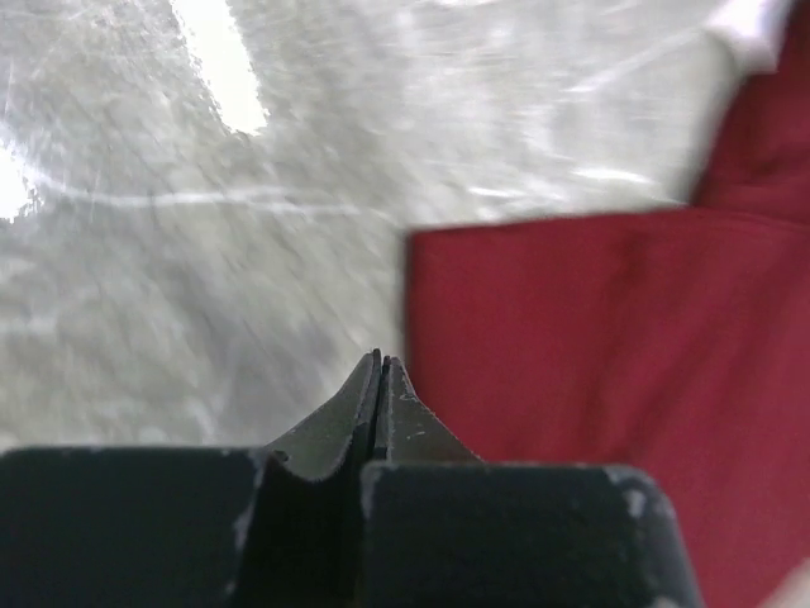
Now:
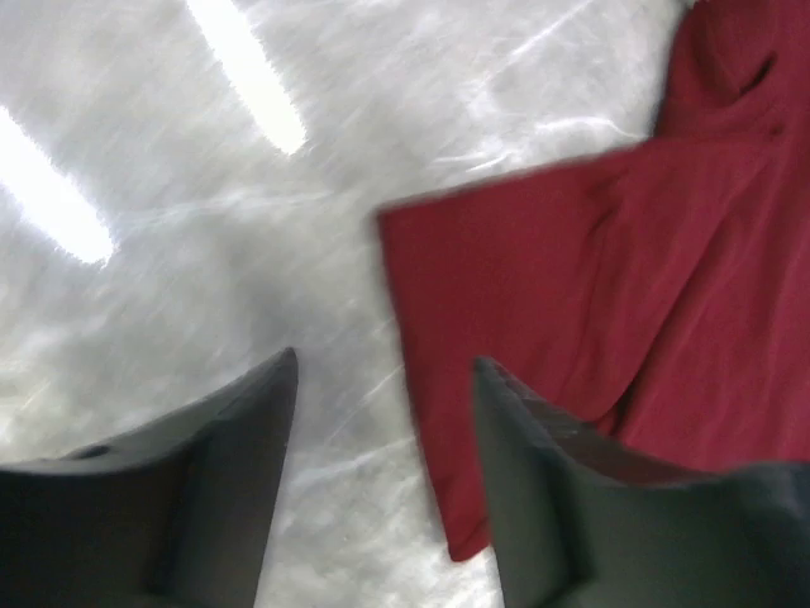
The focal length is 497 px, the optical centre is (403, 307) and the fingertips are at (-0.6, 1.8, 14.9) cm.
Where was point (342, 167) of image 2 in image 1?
[375, 181]
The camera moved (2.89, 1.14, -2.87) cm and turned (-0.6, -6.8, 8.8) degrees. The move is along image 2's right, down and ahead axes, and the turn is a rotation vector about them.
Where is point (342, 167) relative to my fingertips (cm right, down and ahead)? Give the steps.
In image 1: (375, 181)
Lens distortion: small
Corrected for the turn = (375, 181) rotated by (0.6, 6.8, -8.8) degrees = (414, 177)
Shift in x = 414 - 342 = 72 px
Pixels from centre = 414 - 403 = 11 px
Depth = (focal length * move right - pixels from centre * move ahead) / shift = (497 * 2.89 - 11 * (-2.87)) / 72 = (1436.33 - (-31.57)) / 72 = 1467.9 / 72 = 20.4 cm
Right of the camera = (x - centre x) * depth / focal length = (342 - 403) * 20.4 / 497 = -2.5 cm
Down from the camera = (y - centre y) * depth / focal length = (167 - 307) * 20.4 / 497 = -5.7 cm
Offset = (right, down, depth) - fingertips = (-2.5, -5.7, 20.4) - (-0.6, 1.8, 14.9) = (-1.9, -7.5, 5.5) cm
If I closed now, would that point be between the fingertips? no
